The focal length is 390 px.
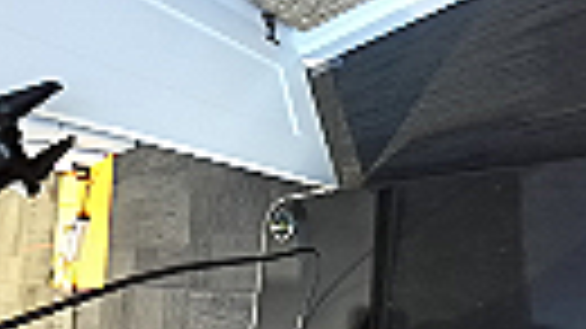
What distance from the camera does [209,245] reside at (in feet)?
3.918

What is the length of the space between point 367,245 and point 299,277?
0.447 feet

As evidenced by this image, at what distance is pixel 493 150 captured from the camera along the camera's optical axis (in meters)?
0.799

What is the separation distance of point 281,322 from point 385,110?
0.550 meters

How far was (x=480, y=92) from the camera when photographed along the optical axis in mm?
838

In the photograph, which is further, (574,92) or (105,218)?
(105,218)

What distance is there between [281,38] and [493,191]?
2.191 ft

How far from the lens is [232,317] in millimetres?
1083

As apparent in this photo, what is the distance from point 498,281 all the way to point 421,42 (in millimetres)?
605

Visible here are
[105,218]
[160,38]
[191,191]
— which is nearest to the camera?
[160,38]

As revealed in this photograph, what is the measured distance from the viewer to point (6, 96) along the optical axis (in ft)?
1.299

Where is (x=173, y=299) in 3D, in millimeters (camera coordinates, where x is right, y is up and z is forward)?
(-394, -446, 1251)

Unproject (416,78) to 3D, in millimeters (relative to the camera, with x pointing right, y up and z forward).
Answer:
(278, 193, 930)

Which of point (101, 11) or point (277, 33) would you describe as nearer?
point (101, 11)

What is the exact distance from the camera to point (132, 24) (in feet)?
2.095

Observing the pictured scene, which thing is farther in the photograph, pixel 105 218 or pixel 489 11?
pixel 105 218

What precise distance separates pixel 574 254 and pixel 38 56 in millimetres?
671

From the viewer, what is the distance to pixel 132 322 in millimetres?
1368

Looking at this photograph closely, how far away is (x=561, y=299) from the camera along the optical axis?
440 millimetres

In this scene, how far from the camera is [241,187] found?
1.157m

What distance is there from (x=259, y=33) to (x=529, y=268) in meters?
0.738

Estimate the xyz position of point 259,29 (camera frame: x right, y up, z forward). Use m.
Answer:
(-0.083, 0.325, 0.962)

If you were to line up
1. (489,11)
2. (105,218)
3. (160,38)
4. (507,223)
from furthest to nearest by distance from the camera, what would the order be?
(105,218), (489,11), (160,38), (507,223)
